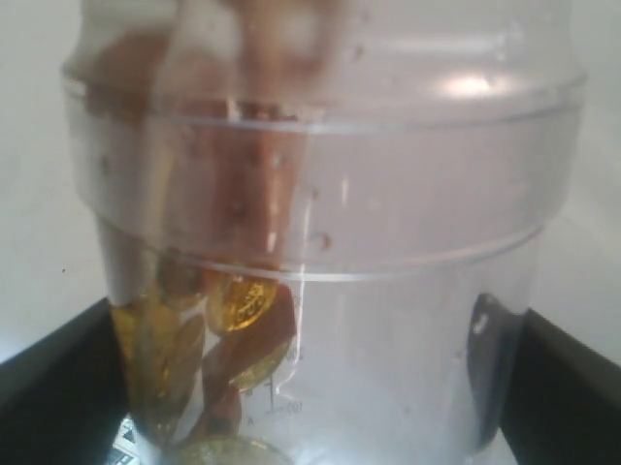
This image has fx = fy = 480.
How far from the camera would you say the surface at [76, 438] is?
About 89 millimeters.
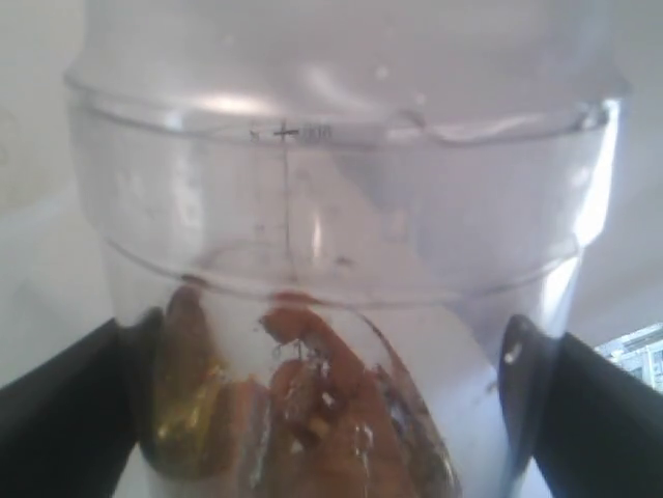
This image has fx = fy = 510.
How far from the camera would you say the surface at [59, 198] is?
About 311 millimeters.
